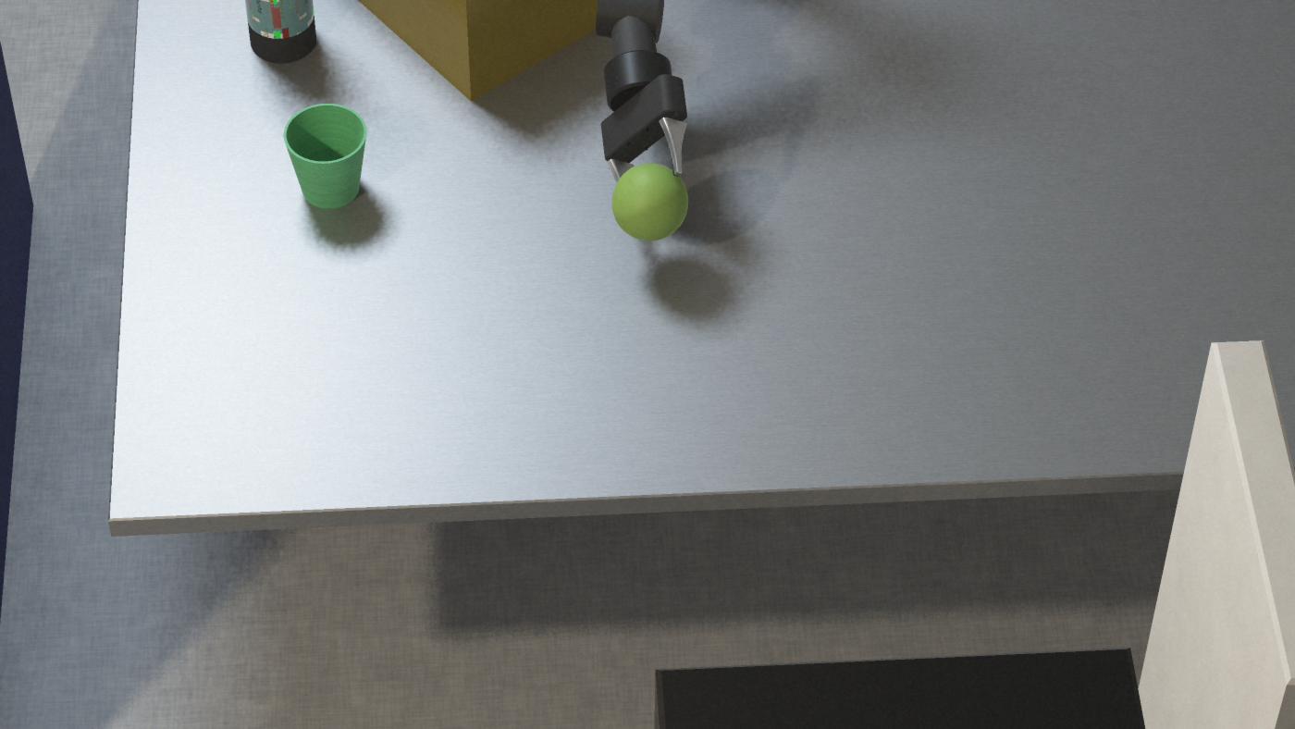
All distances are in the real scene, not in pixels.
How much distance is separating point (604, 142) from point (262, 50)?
440 mm

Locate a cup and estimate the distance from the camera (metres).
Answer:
(326, 153), 3.672 metres

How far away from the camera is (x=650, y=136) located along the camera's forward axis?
3.570 m

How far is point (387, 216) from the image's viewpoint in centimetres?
364.3

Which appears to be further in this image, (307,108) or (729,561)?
(729,561)

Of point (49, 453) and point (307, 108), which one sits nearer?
point (307, 108)

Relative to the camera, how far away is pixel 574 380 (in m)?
3.495

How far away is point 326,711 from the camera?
3969mm

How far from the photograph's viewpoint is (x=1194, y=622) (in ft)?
10.165

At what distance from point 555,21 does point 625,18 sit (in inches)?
6.49

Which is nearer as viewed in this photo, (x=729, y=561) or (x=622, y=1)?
(x=622, y=1)

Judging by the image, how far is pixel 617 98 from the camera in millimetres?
3594

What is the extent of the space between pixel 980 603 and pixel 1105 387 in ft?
2.119

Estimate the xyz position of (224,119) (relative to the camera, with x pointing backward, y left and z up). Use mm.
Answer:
(-3735, 476, 275)

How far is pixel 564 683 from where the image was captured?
13.113 ft

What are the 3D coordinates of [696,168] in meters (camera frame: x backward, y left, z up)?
(-3.691, -0.055, 0.218)

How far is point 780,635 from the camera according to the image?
404.4cm

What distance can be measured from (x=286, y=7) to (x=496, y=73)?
0.247 meters
